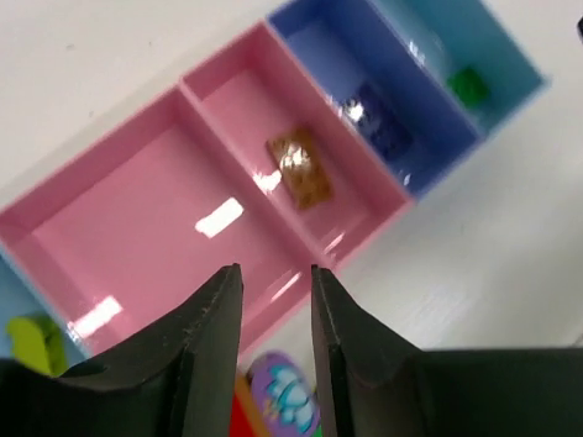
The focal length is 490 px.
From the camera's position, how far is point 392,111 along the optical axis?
0.40 m

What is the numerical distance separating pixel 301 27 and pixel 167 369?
379 millimetres

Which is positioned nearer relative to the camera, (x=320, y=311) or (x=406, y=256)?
(x=320, y=311)

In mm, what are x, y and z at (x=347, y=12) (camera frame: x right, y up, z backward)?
(44, 161, -376)

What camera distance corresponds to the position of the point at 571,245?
43.2cm

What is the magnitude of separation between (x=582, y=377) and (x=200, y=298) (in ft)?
0.30

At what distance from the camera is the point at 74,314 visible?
0.33m

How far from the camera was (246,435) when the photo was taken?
340 mm

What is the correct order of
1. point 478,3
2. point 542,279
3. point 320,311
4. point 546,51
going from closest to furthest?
point 320,311 → point 478,3 → point 542,279 → point 546,51

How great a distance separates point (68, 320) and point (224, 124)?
0.607 ft

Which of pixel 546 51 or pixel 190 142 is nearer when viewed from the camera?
pixel 190 142

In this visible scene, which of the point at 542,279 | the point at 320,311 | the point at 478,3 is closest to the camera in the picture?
the point at 320,311

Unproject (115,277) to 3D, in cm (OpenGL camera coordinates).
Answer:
(-13.2, -4.4, -36.4)

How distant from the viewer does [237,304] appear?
14.1 centimetres

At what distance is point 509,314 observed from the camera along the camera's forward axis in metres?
0.41

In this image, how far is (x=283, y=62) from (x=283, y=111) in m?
0.06

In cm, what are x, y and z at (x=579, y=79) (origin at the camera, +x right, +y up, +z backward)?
(27.5, 13.3, -45.4)

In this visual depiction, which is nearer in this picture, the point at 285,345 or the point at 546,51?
the point at 285,345

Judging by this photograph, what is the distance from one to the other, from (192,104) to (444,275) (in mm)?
248

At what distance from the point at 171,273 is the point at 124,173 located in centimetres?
8.6

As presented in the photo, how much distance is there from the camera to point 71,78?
1.239 feet

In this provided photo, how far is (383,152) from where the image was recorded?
40.0 centimetres

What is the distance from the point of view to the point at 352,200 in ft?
1.30
